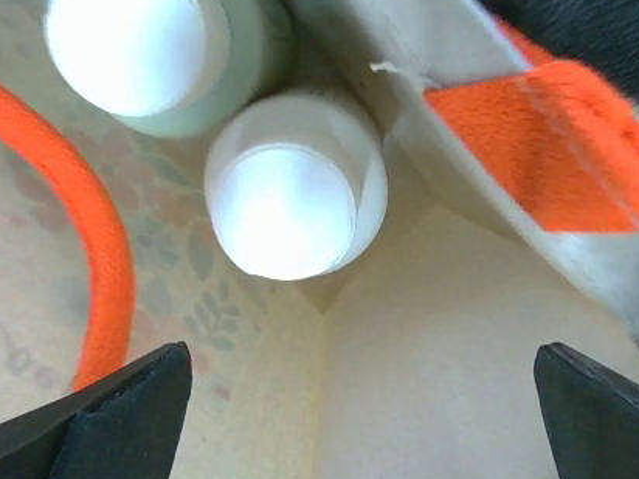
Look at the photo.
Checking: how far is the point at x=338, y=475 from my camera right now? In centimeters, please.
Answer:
It's 21.7 centimeters away.
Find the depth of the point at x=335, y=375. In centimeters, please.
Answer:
27.8 centimeters, roughly.
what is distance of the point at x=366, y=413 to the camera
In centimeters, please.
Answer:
The camera is 23.4 centimeters from the point at x=366, y=413.
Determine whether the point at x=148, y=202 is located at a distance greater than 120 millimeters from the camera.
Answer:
Yes
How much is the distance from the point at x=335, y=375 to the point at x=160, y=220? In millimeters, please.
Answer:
About 111 millimeters apart.
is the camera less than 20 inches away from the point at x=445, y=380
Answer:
Yes
